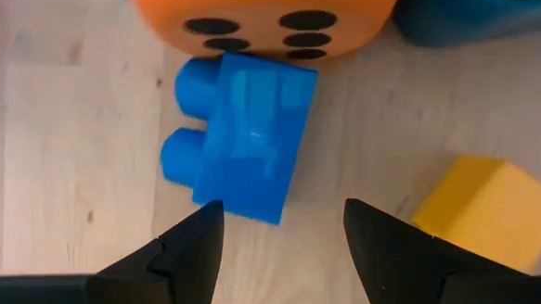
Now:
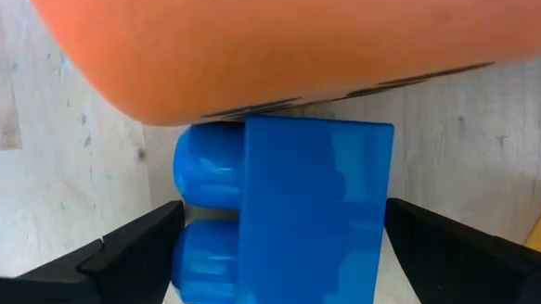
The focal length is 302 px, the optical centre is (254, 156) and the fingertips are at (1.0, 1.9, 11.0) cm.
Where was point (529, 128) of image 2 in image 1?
[442, 109]
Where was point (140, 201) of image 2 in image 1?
[152, 114]
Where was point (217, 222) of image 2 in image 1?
[197, 129]
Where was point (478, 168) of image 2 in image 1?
[399, 132]
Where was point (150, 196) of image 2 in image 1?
[159, 111]
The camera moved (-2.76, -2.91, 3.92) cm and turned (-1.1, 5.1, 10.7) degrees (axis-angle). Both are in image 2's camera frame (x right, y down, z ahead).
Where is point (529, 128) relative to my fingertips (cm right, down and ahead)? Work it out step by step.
In image 1: (442, 109)
Lens distortion: small
With the camera's turn undone = (442, 109) rotated by (1.1, -5.1, -10.7) degrees = (396, 75)
Parallax in x = 396 - 529 = -133 px
Pixels from centre = 396 - 254 = 142 px
Depth = (focal length · move right - pixels from centre · move ahead) / parallax = (302 · (-2.76) - 142 · 3.92) / (-133) = (-833.52 - 556.64) / (-133) = -1390.16 / (-133) = 10.5 cm
Right of the camera = (x - centre x) · depth / focal length = (529 - 254) · 10.5 / 302 = 9.6 cm
Down from the camera = (y - centre y) · depth / focal length = (128 - 156) · 10.5 / 302 = -1.0 cm
Offset = (right, down, depth) - fingertips = (9.6, -1.0, 10.5) - (1.0, 1.9, 11.0) = (8.6, -2.9, -0.5) cm
Would the fingertips close on that exact spot? no
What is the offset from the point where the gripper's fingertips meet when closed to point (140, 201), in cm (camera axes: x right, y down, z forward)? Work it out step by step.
In image 1: (152, 114)
Lens distortion: small
With the camera's turn undone = (152, 114) rotated by (1.1, -5.1, -10.7) degrees = (114, 129)
Parallax in y = 129 - 201 = -72 px
Pixels from centre = 129 - 156 = -27 px
Depth = (focal length · move down - pixels from centre · move ahead) / parallax = (302 · (-2.91) - (-27) · 3.92) / (-72) = (-878.82 - (-105.84)) / (-72) = -772.98 / (-72) = 10.7 cm
Right of the camera = (x - centre x) · depth / focal length = (140 - 254) · 10.7 / 302 = -4.0 cm
Down from the camera = (y - centre y) · depth / focal length = (201 - 156) · 10.7 / 302 = 1.6 cm
Offset = (right, down, depth) - fingertips = (-4.0, 1.6, 10.7) - (1.0, 1.9, 11.0) = (-5.0, -0.3, -0.3) cm
Would the fingertips close on that exact spot? no
